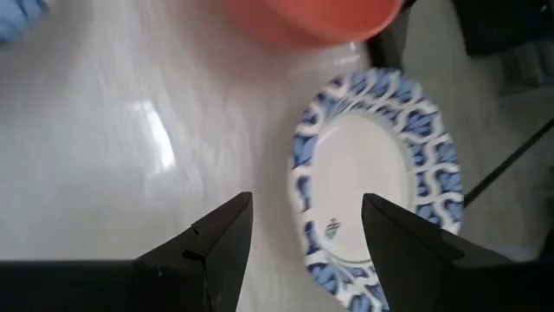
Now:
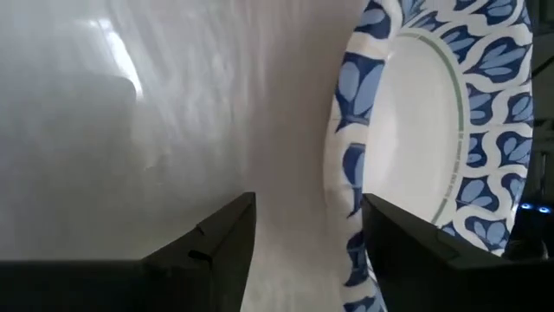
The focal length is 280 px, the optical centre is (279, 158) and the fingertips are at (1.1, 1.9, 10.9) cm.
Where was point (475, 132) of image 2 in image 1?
[419, 171]
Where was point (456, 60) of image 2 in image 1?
[390, 125]
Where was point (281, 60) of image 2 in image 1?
[269, 138]
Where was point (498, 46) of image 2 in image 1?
[414, 115]
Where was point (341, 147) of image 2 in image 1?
[294, 178]
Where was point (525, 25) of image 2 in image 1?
[427, 101]
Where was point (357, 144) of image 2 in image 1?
[303, 175]
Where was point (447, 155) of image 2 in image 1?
[401, 190]
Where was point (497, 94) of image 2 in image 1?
[426, 143]
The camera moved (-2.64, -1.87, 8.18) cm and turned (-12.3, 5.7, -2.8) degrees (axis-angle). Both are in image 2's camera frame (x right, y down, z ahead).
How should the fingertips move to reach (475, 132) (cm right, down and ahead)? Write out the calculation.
Same point in image 1: (419, 171)
Lens distortion: small
Corrected for the turn = (419, 171) rotated by (12.3, -5.7, 2.8) degrees = (388, 117)
Parallax in x = 388 − 475 = -87 px
Pixels from centre = 388 − 279 = 109 px
Depth = (focal length × move right − pixels from centre × move ahead) ÷ parallax = (280 × (-2.64) − 109 × 8.18) ÷ (-87) = (-739.2 − 891.62) ÷ (-87) = -1630.82 ÷ (-87) = 18.7 cm
Right of the camera ≈ 13.3 cm
Down from the camera ≈ -1.8 cm
From the fingertips = (right, down, depth) − fingertips = (13.3, -1.8, 18.7) − (1.1, 1.9, 10.9) = (12.2, -3.7, 7.8) cm
Between the fingers? no
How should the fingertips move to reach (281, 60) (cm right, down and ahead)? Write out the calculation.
Same point in image 1: (269, 138)
Lens distortion: small
Corrected for the turn = (269, 138) rotated by (12.3, -5.7, 2.8) degrees = (242, 74)
Parallax in x = 242 − 281 = -39 px
Pixels from centre = 242 − 279 = -37 px
Depth = (focal length × move right − pixels from centre × move ahead) ÷ parallax = (280 × (-2.64) − (-37) × 8.18) ÷ (-39) = (-739.2 − (-302.66)) ÷ (-39) = -436.54 ÷ (-39) = 11.2 cm
Right of the camera = (x − centre x) × depth ÷ focal length = (281 − 279) × 11.2 ÷ 280 = 0.1 cm
Down from the camera = (y − centre y) × depth ÷ focal length = (60 − 158) × 11.2 ÷ 280 = -3.9 cm
From the fingertips = (right, down, depth) − fingertips = (0.1, -3.9, 11.2) − (1.1, 1.9, 10.9) = (-1.0, -5.8, 0.3) cm
Between the fingers? no
